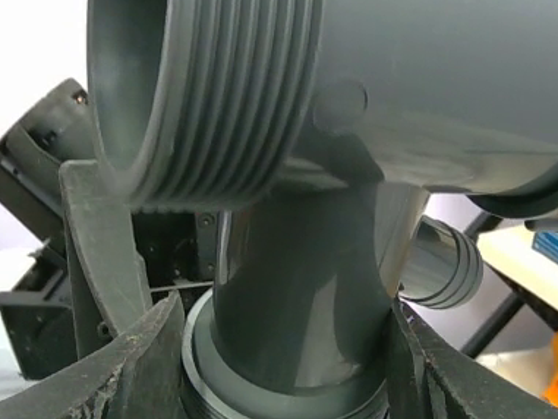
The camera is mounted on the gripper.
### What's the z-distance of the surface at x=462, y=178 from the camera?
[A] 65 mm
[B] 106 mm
B

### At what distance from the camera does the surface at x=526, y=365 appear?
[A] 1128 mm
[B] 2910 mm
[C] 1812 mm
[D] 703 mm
D

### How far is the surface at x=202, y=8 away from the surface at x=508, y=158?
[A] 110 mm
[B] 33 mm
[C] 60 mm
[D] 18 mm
C

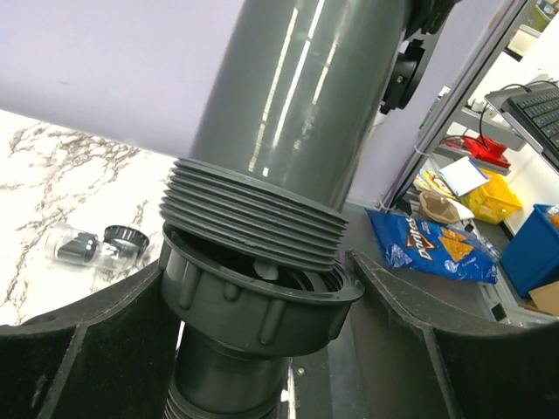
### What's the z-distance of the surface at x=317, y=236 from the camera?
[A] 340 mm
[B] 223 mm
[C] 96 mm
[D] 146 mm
C

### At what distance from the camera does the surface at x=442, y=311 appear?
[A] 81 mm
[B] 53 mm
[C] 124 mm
A

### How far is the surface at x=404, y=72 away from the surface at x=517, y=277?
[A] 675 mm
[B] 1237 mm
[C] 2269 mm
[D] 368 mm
C

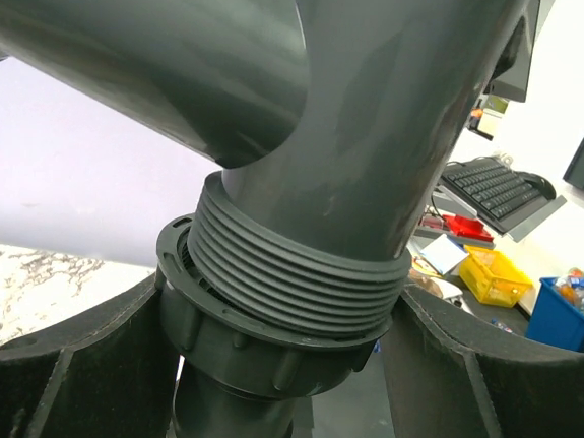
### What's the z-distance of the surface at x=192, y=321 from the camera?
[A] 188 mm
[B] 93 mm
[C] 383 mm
B

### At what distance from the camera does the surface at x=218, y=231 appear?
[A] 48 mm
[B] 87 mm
B

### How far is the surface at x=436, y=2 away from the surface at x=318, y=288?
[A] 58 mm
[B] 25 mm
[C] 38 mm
A

